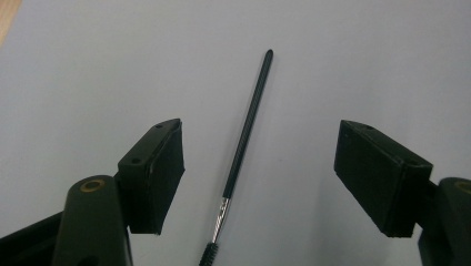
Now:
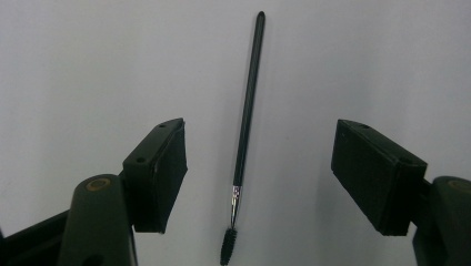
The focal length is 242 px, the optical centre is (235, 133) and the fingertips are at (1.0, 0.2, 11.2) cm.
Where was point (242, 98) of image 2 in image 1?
[244, 115]
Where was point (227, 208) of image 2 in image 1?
[213, 221]
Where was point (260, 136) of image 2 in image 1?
[256, 153]
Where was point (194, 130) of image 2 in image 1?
[193, 141]
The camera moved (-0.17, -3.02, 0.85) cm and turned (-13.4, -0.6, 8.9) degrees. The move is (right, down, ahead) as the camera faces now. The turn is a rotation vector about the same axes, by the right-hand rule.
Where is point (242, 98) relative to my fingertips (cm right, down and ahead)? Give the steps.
In image 1: (244, 115)
Lens distortion: small
Corrected for the turn = (244, 115) rotated by (13.4, 0.6, -8.9) degrees = (239, 55)
Shift in y = 55 - 98 = -43 px
Pixels from centre = 55 - 133 = -78 px
Depth = (focal length * move down - pixels from centre * move ahead) / shift = (242 * (-3.02) - (-78) * 0.85) / (-43) = (-730.84 - (-66.3)) / (-43) = -664.54 / (-43) = 15.5 cm
Right of the camera = (x - centre x) * depth / focal length = (242 - 235) * 15.5 / 242 = 0.4 cm
Down from the camera = (y - centre y) * depth / focal length = (98 - 133) * 15.5 / 242 = -2.2 cm
Offset = (right, down, depth) - fingertips = (0.4, -2.2, 15.5) - (1.0, 0.2, 11.2) = (-0.6, -2.4, 4.3) cm
Would the fingertips close on that exact spot? no
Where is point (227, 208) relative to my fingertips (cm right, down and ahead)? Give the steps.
In image 1: (213, 221)
Lens distortion: small
Corrected for the turn = (213, 221) rotated by (13.4, 0.6, -8.9) degrees = (226, 163)
Shift in y = 163 - 208 = -45 px
Pixels from centre = 163 - 133 = 30 px
Depth = (focal length * move down - pixels from centre * move ahead) / shift = (242 * (-3.02) - 30 * 0.85) / (-45) = (-730.84 - 25.5) / (-45) = -756.34 / (-45) = 16.8 cm
Right of the camera = (x - centre x) * depth / focal length = (227 - 235) * 16.8 / 242 = -0.6 cm
Down from the camera = (y - centre y) * depth / focal length = (208 - 133) * 16.8 / 242 = 5.2 cm
Offset = (right, down, depth) - fingertips = (-0.6, 5.2, 16.8) - (1.0, 0.2, 11.2) = (-1.6, 5.0, 5.6) cm
Would the fingertips close on that exact spot? no
